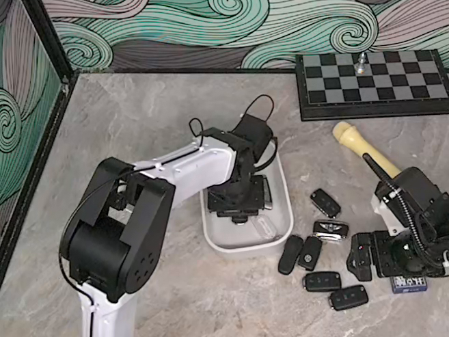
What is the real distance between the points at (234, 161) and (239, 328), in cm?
32.1
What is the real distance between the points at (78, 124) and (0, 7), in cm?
29.3
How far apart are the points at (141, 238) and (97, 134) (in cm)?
65.6
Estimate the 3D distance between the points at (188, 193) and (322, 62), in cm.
65.9
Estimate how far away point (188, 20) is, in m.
1.183
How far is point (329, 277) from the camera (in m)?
0.885
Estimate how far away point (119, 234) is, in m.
0.541
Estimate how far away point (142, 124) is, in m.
1.133
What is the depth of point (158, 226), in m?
0.538
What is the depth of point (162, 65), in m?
1.275
